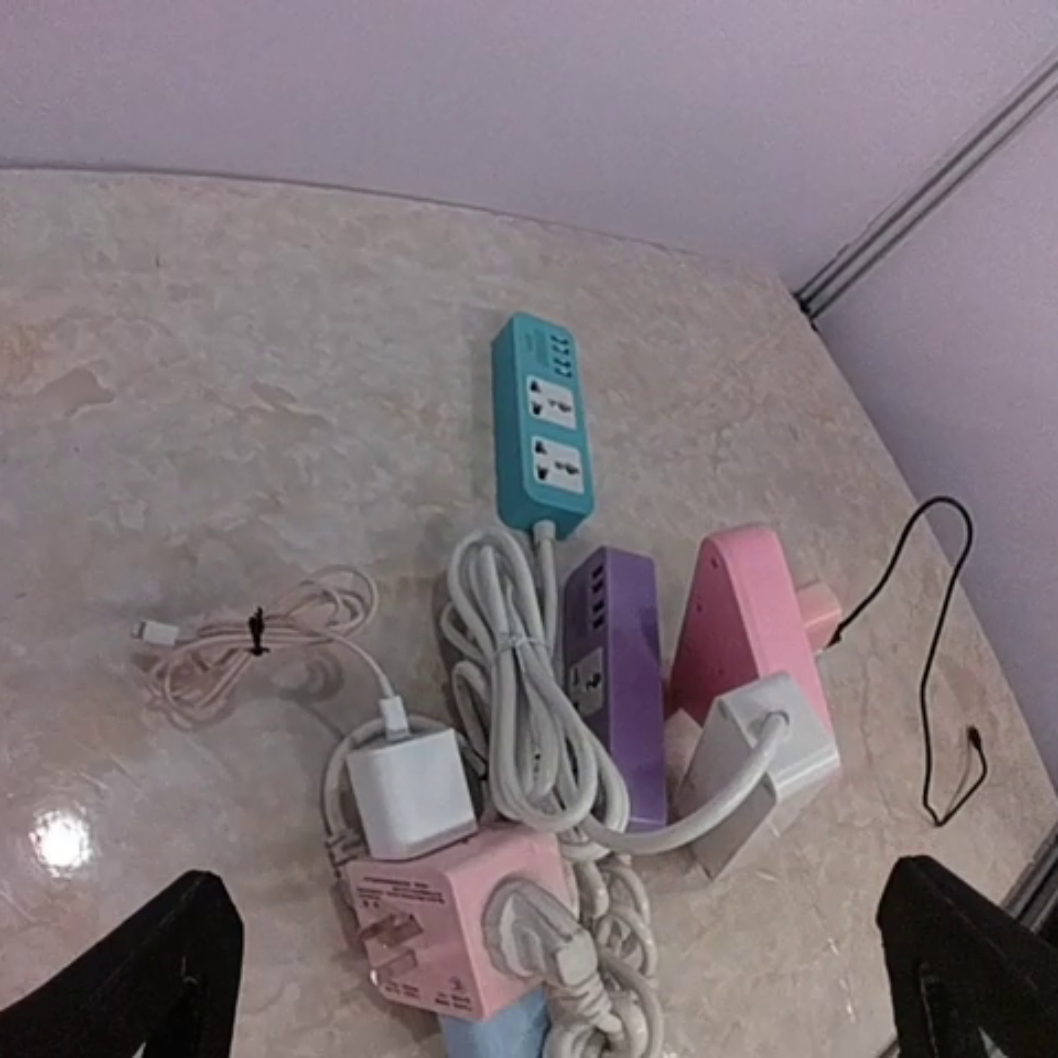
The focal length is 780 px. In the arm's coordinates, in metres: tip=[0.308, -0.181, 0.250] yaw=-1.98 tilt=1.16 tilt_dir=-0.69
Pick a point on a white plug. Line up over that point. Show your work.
White plug: at (805, 761)
Where the gripper would land: (234, 962)
Gap right in the picture ≈ 0.168 m
Gap up in the picture ≈ 0.073 m
Picture right, in the arm's axes = (cos(yaw), sin(yaw)) = (cos(-1.98), sin(-1.98)) = (-0.398, -0.917)
Picture up, in the arm's axes = (-sin(yaw), cos(yaw)) = (0.917, -0.398)
Move = gap right · picture right + gap up · picture up = 0.168 · (-0.398, -0.917) + 0.073 · (0.917, -0.398) = (0.000, -0.183) m
Goal = tip + move = (0.308, -0.181) + (0.000, -0.183) = (0.308, -0.364) m
Length of the move = √(0.000² + (-0.183)²) = 0.183 m
Lined up already (within 0.02 m)? 0.183 ≥ 0.02, so no
